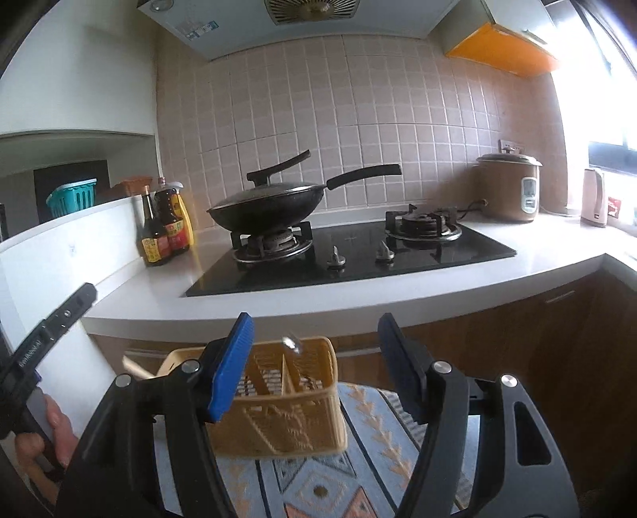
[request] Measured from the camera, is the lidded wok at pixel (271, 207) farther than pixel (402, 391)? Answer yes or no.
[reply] Yes
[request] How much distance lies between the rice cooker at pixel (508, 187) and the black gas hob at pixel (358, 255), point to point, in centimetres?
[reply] Looks like 62.7cm.
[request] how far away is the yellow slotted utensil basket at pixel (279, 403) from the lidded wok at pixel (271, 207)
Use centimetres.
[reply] About 41.0cm apart.
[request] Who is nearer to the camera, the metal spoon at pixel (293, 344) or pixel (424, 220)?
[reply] The metal spoon at pixel (293, 344) is the nearer one.
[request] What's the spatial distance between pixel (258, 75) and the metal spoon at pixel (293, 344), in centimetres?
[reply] Roughly 94.1cm in a straight line.
